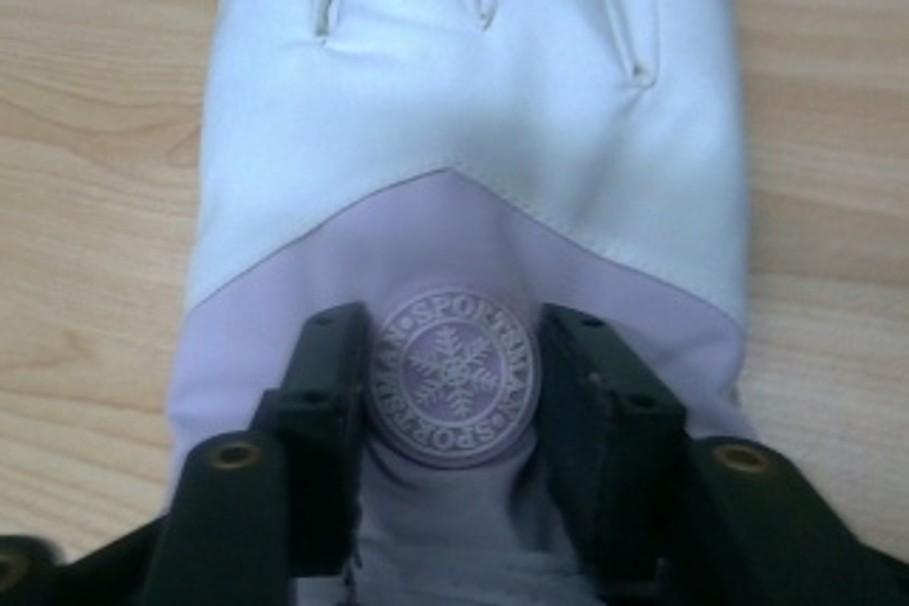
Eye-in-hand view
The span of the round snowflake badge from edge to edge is 0.024 meters.
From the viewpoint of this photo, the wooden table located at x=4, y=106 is 0.179 meters away.
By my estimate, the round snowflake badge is 0.091 meters from the camera.
